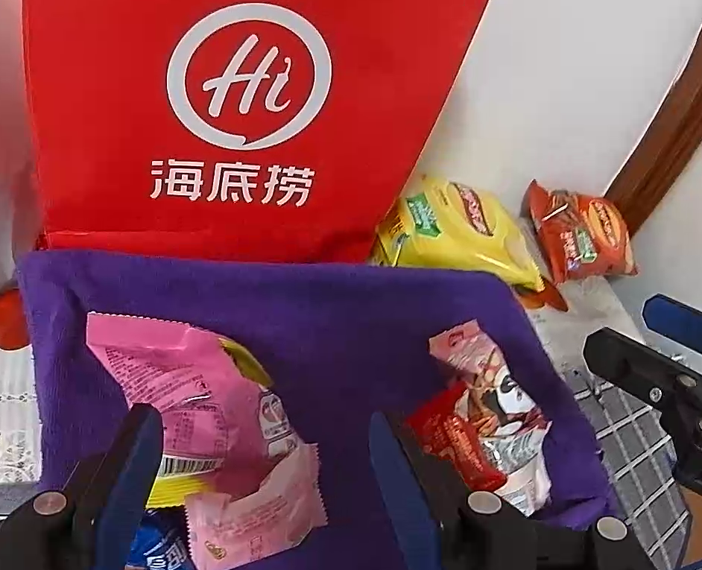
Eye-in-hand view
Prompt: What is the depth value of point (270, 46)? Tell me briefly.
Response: Somewhere near 19.9 centimeters.

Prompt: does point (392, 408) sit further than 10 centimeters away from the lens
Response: Yes

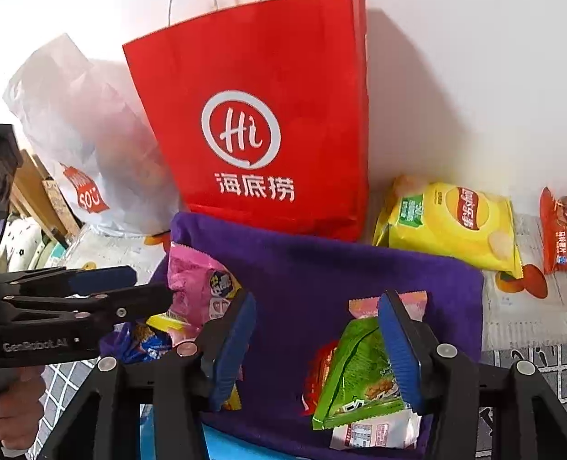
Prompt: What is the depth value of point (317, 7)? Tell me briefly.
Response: Somewhere near 14.2 centimeters.

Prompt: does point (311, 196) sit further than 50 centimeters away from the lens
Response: No

